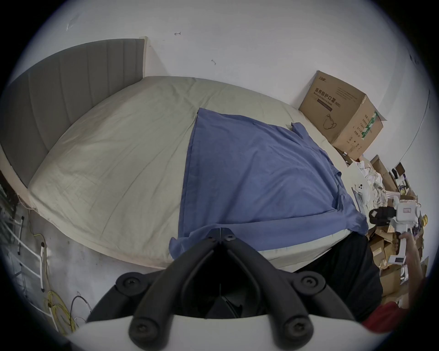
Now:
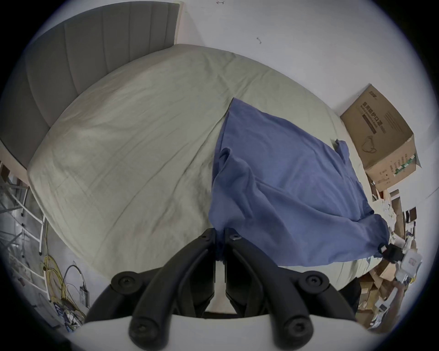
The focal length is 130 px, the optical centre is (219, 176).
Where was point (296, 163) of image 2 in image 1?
[253, 143]
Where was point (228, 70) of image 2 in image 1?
[191, 92]
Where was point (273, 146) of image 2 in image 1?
[232, 135]
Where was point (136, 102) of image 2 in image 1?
[127, 123]
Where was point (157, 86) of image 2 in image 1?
[140, 111]
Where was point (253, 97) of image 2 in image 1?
[213, 108]
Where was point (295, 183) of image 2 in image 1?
[254, 155]
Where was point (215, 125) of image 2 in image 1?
[187, 129]
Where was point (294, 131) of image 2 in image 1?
[249, 124]
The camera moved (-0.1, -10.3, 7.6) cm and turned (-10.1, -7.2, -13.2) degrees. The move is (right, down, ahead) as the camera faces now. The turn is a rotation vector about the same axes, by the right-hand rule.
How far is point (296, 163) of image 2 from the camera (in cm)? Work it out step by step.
Same point in image 1: (253, 143)
Lens distortion: too large to triangulate
Estimated depth ~ 26.8 cm
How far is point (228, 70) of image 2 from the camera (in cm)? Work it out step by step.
Same point in image 1: (191, 92)
Lens distortion: too large to triangulate
Estimated depth ~ 42.2 cm
